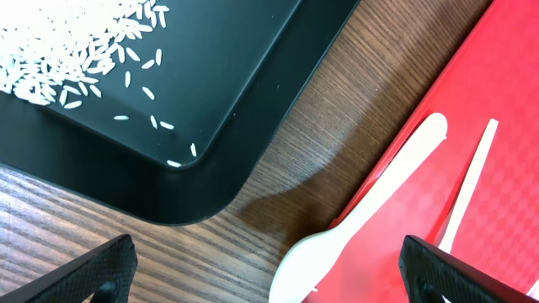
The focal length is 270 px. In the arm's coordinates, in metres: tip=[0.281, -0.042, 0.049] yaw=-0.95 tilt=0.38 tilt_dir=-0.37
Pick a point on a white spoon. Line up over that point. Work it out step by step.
White spoon: at (354, 227)
Spot straight below the gripper: (233, 185)
Error right in the image ≈ 0.065 m
Error up in the image ≈ -0.023 m
Image right, in the arm's axes = (cos(yaw), sin(yaw)) = (cos(-0.95), sin(-0.95)) = (0.582, -0.813)
Image up, in the arm's axes = (-sin(yaw), cos(yaw)) = (0.813, 0.582)
Move = error right × image right + error up × image up = 0.065 × (0.582, -0.813) + (-0.023) × (0.813, 0.582) = (0.019, -0.066) m
New position = tip + move = (0.281, -0.042) + (0.019, -0.066) = (0.300, -0.108) m
Length of the move = √(0.019² + (-0.066)²) = 0.069 m
Lined up before moving (within 0.02 m)? 0.069 ≥ 0.02, so no
